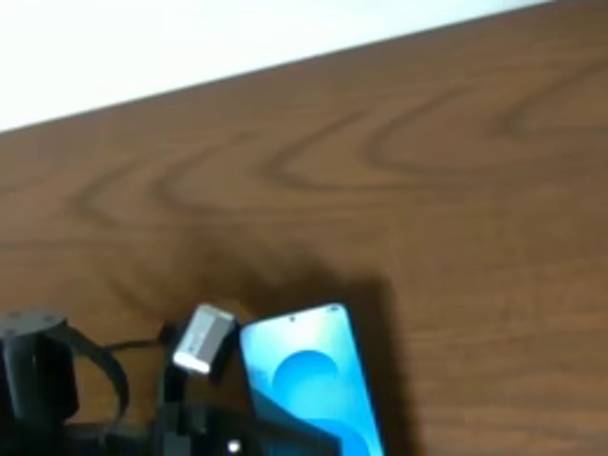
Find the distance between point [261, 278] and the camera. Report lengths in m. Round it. about 0.63 m
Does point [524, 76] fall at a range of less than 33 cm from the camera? no
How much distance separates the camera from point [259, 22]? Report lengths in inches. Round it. about 26 in
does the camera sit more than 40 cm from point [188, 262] yes
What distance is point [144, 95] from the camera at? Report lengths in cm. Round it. about 77 cm
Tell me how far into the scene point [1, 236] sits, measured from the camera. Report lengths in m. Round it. about 0.78 m
